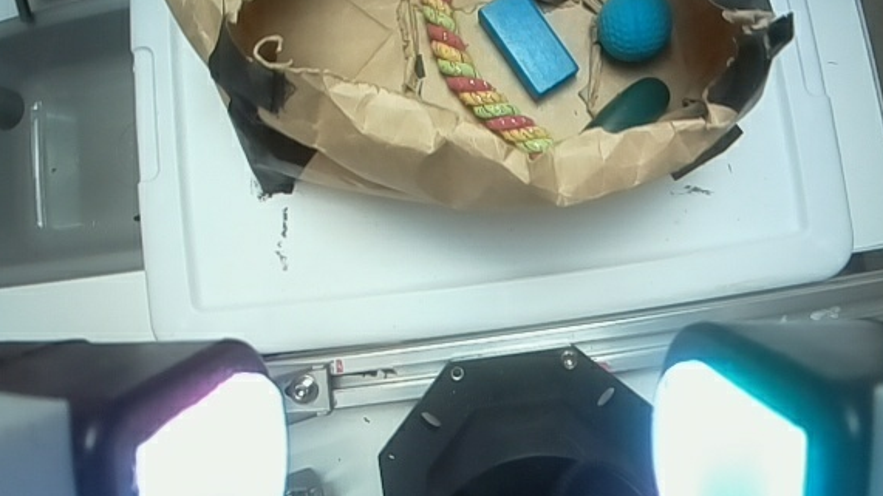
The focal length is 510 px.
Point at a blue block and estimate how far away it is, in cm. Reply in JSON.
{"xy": [528, 42], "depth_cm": 29.4}
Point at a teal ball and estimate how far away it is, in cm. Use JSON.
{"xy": [633, 23], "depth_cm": 27.5}
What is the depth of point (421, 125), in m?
0.195
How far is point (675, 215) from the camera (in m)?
0.301
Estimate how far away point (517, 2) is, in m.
0.295
